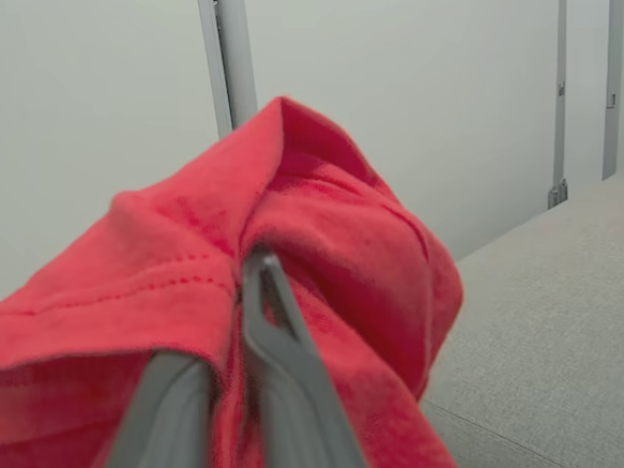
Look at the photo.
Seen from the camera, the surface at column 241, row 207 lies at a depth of ten centimetres.
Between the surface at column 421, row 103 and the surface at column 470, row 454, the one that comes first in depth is the surface at column 470, row 454.
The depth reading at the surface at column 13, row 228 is fifty-six centimetres.
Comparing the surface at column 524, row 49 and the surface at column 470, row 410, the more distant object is the surface at column 524, row 49.
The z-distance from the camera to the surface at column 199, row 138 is seventy-two centimetres.
